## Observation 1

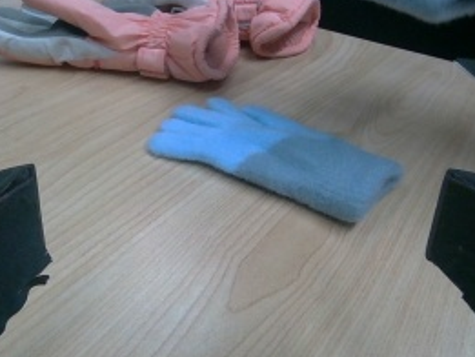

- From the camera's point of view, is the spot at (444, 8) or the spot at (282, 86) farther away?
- The spot at (282, 86)
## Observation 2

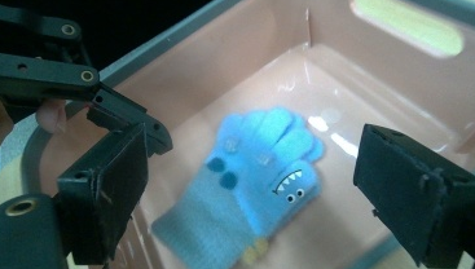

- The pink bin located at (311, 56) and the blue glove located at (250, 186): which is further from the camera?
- The pink bin
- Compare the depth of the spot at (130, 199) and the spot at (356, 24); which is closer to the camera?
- The spot at (130, 199)
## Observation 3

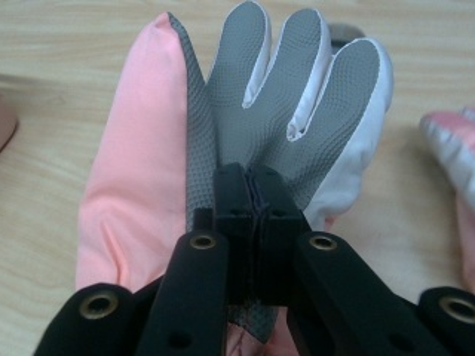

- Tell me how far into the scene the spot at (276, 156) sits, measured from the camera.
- About 13.6 cm
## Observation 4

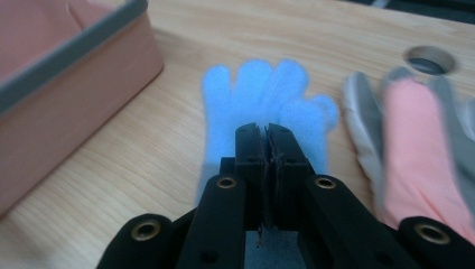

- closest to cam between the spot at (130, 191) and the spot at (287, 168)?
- The spot at (287, 168)
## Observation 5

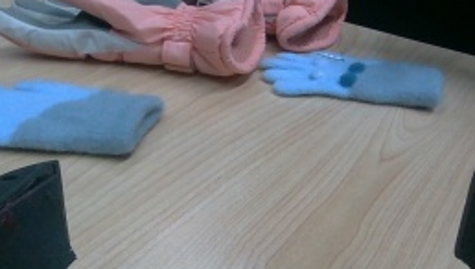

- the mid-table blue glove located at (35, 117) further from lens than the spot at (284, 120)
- No
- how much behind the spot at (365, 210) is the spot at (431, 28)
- About 28.3 cm
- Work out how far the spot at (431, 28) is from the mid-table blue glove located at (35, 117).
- About 43.8 cm
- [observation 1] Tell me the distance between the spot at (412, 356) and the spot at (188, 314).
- About 8.0 cm
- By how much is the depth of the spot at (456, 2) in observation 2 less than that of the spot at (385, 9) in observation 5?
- 36.0 cm
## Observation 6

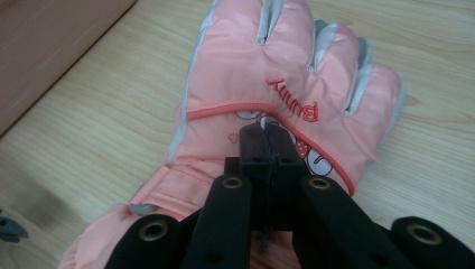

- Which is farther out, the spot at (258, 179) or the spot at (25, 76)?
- The spot at (25, 76)
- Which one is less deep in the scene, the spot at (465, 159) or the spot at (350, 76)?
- The spot at (350, 76)
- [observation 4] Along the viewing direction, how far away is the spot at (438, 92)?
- About 20.1 cm
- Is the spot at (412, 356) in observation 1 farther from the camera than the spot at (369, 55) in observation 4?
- No
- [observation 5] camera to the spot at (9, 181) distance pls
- About 7.6 cm
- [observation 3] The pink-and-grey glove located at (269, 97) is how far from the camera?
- About 14.6 cm
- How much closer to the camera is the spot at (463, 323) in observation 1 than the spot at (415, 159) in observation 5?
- 7.9 cm
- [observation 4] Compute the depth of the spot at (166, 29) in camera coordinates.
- About 34.2 cm
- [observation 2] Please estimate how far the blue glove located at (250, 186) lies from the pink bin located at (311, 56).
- About 14.6 cm
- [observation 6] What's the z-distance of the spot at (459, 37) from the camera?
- About 20.0 cm
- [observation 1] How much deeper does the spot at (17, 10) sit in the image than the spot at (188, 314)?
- About 15.3 cm
